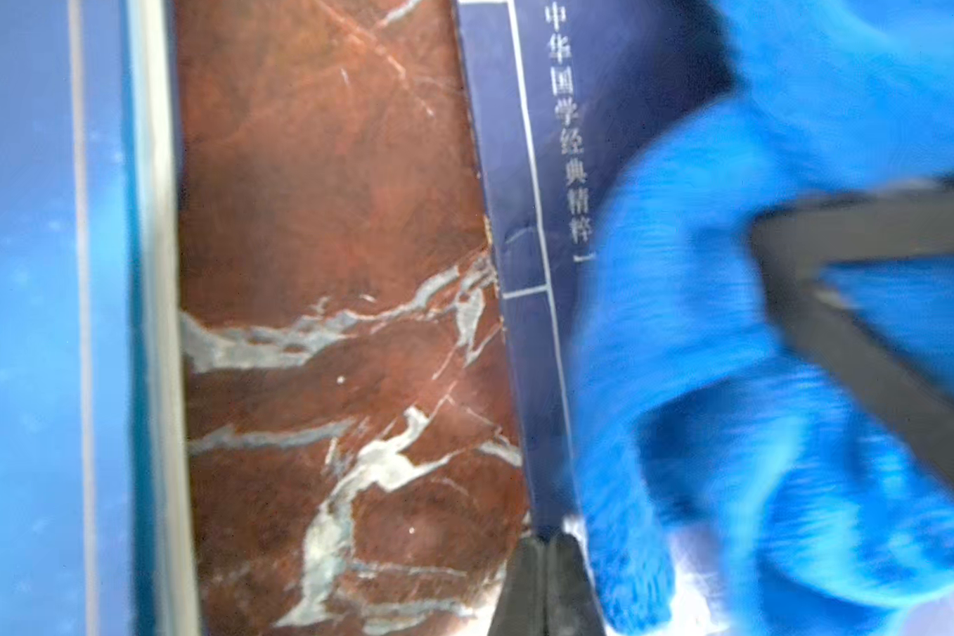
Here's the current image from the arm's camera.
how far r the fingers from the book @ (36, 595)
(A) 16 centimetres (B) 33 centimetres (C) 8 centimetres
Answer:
C
